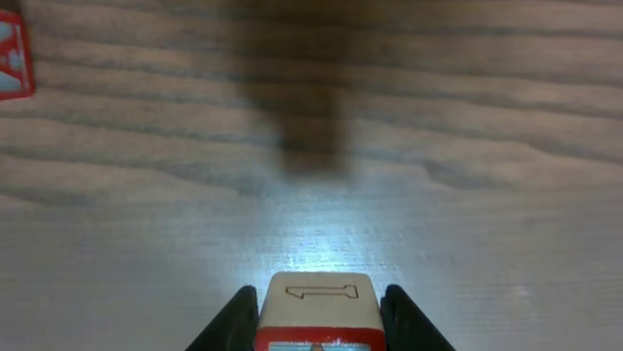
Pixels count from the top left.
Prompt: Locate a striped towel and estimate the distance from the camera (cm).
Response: Not in this picture

Prompt: Can you tell how far the wooden block at pixel (320, 312) is from the camera? Measure in cm. Leave out the unit.
Response: 8.4

